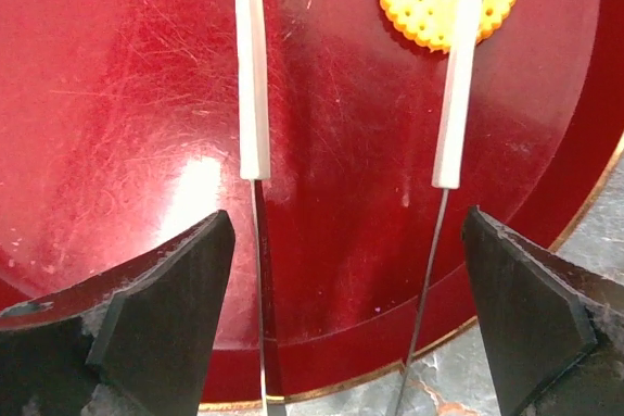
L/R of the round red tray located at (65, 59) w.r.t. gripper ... left
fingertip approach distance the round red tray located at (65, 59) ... 60 millimeters
